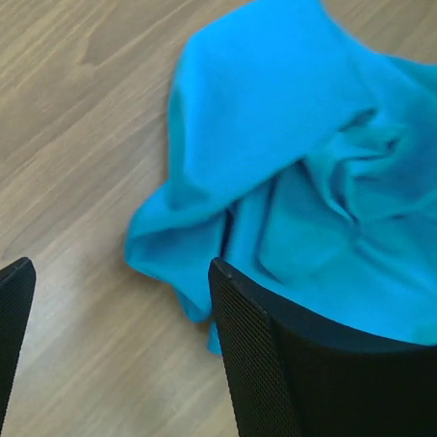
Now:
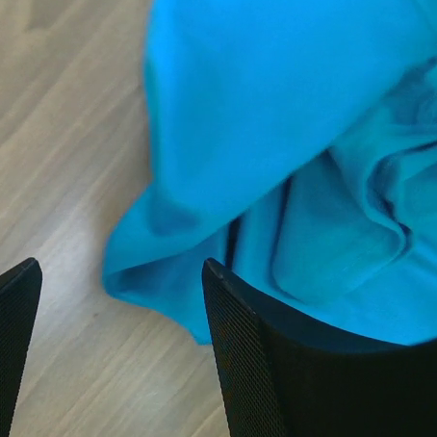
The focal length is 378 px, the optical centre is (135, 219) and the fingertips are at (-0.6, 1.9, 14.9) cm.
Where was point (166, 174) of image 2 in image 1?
[187, 164]
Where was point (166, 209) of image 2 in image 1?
[183, 191]
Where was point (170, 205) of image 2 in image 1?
[188, 187]
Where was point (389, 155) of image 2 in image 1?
[344, 159]
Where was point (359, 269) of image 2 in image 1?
[322, 253]
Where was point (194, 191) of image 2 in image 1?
[207, 177]
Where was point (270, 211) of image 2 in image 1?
[259, 209]
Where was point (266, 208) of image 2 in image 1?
[255, 206]
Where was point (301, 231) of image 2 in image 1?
[281, 223]
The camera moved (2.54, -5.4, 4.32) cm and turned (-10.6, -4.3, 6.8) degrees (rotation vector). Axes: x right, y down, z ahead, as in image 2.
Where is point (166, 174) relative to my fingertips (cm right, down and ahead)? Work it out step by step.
Same point in image 1: (187, 164)
Lens distortion: small
With the camera's turn undone = (187, 164) rotated by (10.6, 4.3, -6.8) degrees = (208, 81)
Shift in y = 81 - 174 = -93 px
Pixels from centre = 81 - 219 = -138 px
Depth = (focal length × move down - pixels from centre × move ahead) / shift = (378 × (-5.4) - (-138) × 4.32) / (-93) = (-2041.2 - (-596.16)) / (-93) = -1445.04 / (-93) = 15.5 cm
Right of the camera = (x - centre x) × depth / focal length = (166 - 135) × 15.5 / 378 = 1.3 cm
Down from the camera = (y - centre y) × depth / focal length = (174 - 219) × 15.5 / 378 = -1.8 cm
From the fingertips = (right, down, depth) - fingertips = (1.3, -1.8, 15.5) - (-0.6, 1.9, 14.9) = (1.9, -3.7, 0.6) cm
Would the fingertips close on that exact spot? no
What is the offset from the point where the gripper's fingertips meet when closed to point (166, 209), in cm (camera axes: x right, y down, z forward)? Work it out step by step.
Same point in image 1: (183, 191)
Lens distortion: small
With the camera's turn undone = (183, 191) rotated by (10.6, 4.3, -6.8) degrees = (206, 111)
Shift in y = 111 - 209 = -98 px
Pixels from centre = 111 - 219 = -108 px
Depth = (focal length × move down - pixels from centre × move ahead) / shift = (378 × (-5.4) - (-108) × 4.32) / (-98) = (-2041.2 - (-466.56)) / (-98) = -1574.64 / (-98) = 16.1 cm
Right of the camera = (x - centre x) × depth / focal length = (166 - 135) × 16.1 / 378 = 1.3 cm
Down from the camera = (y - centre y) × depth / focal length = (209 - 219) × 16.1 / 378 = -0.4 cm
From the fingertips = (right, down, depth) - fingertips = (1.3, -0.4, 16.1) - (-0.6, 1.9, 14.9) = (1.9, -2.3, 1.2) cm
Would the fingertips close on that exact spot? no
